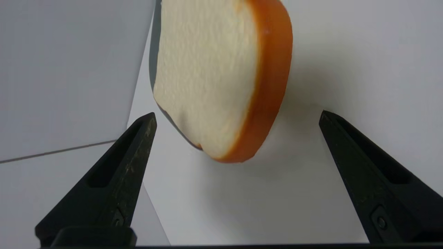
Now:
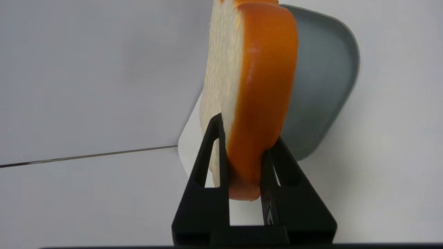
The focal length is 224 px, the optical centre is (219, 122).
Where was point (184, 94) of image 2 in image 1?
[117, 79]
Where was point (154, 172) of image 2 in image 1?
hidden
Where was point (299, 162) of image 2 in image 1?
hidden
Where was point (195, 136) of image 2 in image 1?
hidden
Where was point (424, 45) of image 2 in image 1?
out of view
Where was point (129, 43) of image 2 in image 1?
[14, 16]
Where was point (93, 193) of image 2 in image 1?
[12, 205]
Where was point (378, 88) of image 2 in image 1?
[305, 48]
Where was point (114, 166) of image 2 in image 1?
[42, 169]
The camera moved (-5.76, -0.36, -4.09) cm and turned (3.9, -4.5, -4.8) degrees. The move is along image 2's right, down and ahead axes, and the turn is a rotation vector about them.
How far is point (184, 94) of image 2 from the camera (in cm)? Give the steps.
In image 1: (117, 79)
Lens distortion: small
Without the rotation = (117, 79) rotated by (-3.9, 4.5, 4.8) degrees = (142, 88)
Shift in x = 142 - 184 = -42 px
Pixels from centre = 142 - 219 = -77 px
Depth = (focal length · move right - pixels from centre · move ahead) / shift = (224 · (-5.76) - (-77) · (-4.09)) / (-42) = (-1290.24 - 314.93) / (-42) = -1605.17 / (-42) = 38.2 cm
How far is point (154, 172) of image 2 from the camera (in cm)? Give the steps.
In image 1: hidden, so can't triangulate
Depth ≈ 39.8 cm
